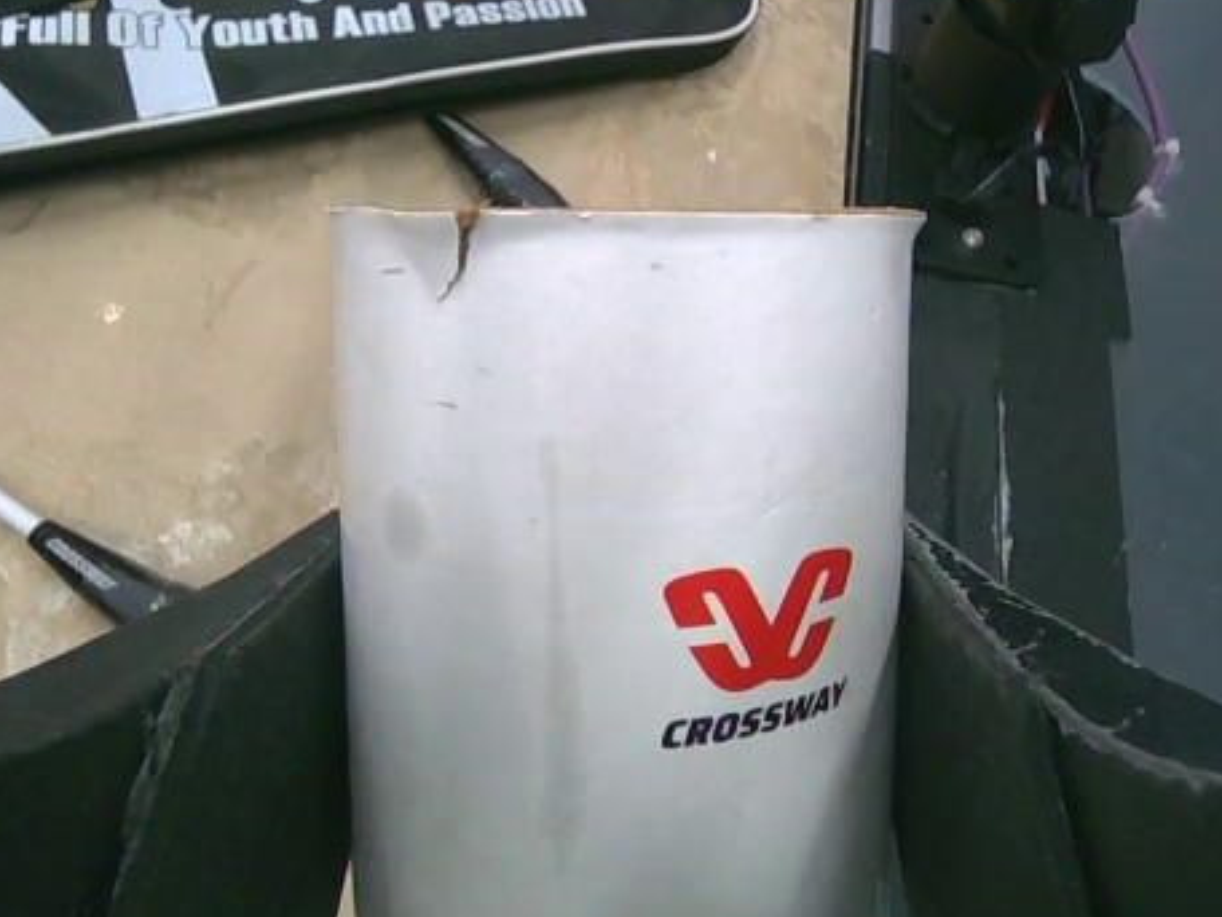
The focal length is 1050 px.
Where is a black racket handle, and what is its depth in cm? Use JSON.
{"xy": [116, 585], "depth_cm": 30.8}
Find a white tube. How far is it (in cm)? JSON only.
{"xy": [623, 427], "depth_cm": 8.7}
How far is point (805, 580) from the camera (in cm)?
9.6
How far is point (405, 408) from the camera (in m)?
0.092
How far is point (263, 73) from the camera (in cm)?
40.3
